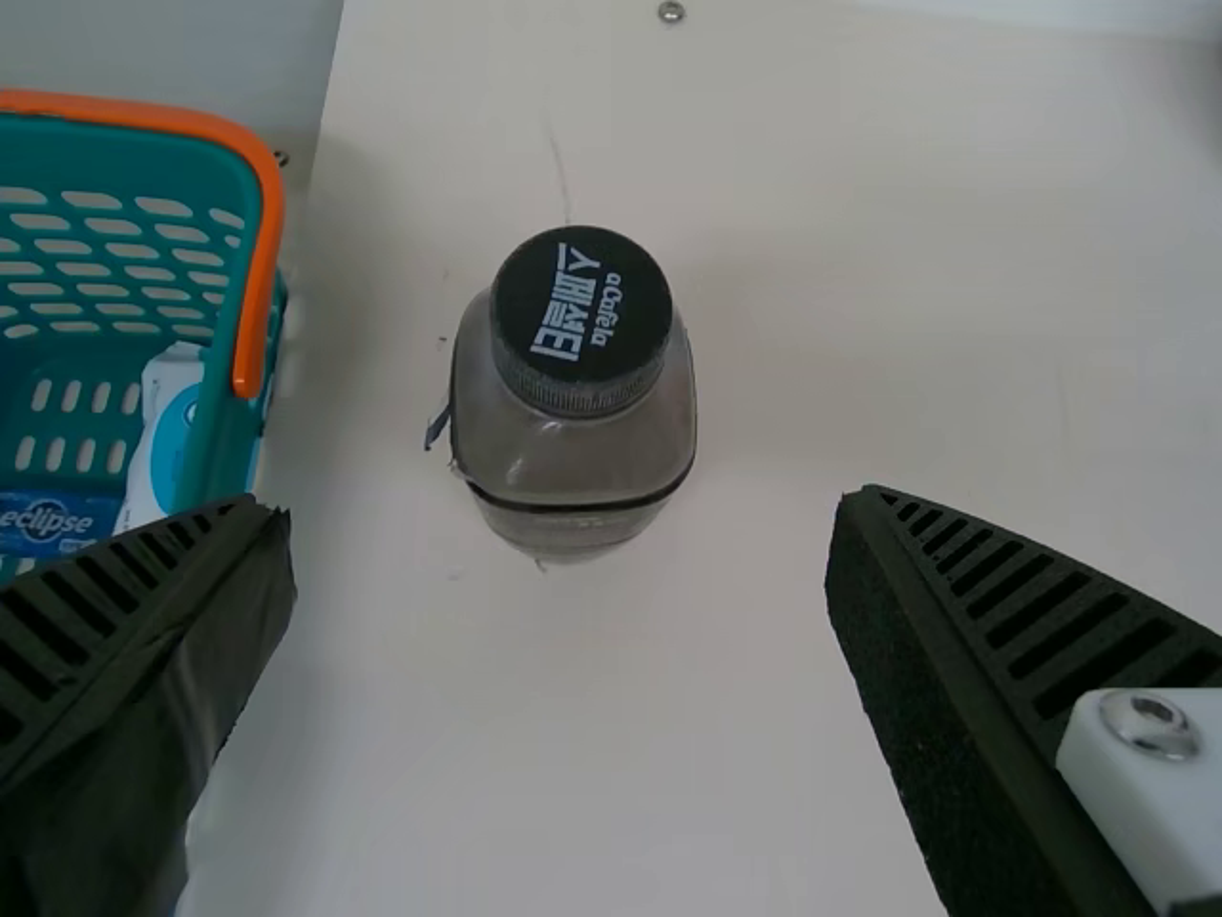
Cropping away the upper part of the picture bit by bit, which of the small blue packet near (44, 524) or the bottle near (569, 373) is the last to remain? Answer in JSON.
=> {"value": "the small blue packet"}
If the gripper always grabs whichever remaining object is closest to the camera, would it grab the bottle near (569, 373) earlier than the small blue packet near (44, 524)? Answer in JSON.
=> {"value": "yes"}
A rangefinder aimed at the cap near (583, 310) accidentally measured the small blue packet near (44, 524) instead. Is the resulting reading for the cap near (583, 310) too low or too high? Answer in JSON.
=> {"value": "too high"}
Suppose the small blue packet near (44, 524) was accidentally set down in the cap near (583, 310)'s spot. To return it, should it go left or right in this view? Answer in JSON.
=> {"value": "left"}
To help a person at the camera spot the small blue packet near (44, 524), should I tell them it's left or right of the bottle near (569, 373)? Answer in JSON.
=> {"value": "left"}
